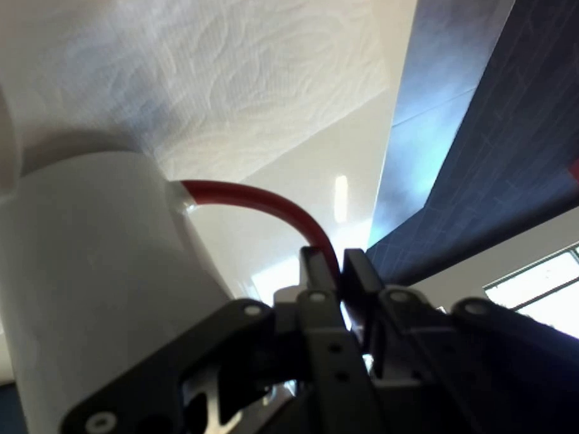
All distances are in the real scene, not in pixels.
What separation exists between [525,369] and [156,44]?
0.128 meters

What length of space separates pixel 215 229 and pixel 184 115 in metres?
0.110

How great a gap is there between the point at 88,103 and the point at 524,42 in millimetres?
1976

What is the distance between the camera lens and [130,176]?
0.507ft

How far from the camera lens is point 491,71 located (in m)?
1.856

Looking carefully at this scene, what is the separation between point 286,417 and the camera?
87 millimetres

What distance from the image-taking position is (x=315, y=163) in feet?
0.800

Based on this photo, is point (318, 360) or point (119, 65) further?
point (119, 65)

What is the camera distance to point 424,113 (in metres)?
1.915

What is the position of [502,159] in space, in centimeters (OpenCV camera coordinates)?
(118.6, -32.1, 271.0)

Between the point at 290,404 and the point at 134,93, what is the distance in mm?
104

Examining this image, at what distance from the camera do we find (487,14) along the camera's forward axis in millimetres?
1548

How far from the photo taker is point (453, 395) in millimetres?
86

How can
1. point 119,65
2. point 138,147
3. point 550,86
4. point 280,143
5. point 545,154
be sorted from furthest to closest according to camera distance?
point 545,154, point 550,86, point 280,143, point 138,147, point 119,65

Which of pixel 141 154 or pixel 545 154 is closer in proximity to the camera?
pixel 141 154

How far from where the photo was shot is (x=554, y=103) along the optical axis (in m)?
2.357

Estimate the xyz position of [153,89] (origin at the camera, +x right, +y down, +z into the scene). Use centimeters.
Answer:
(-4.3, -4.1, 14.5)

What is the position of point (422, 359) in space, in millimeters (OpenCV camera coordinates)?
(27, 29, 98)

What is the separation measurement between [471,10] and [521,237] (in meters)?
3.381

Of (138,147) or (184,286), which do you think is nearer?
(184,286)

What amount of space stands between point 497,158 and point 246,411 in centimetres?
282.2

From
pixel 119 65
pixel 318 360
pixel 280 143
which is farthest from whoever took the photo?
pixel 280 143

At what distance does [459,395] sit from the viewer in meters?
0.086
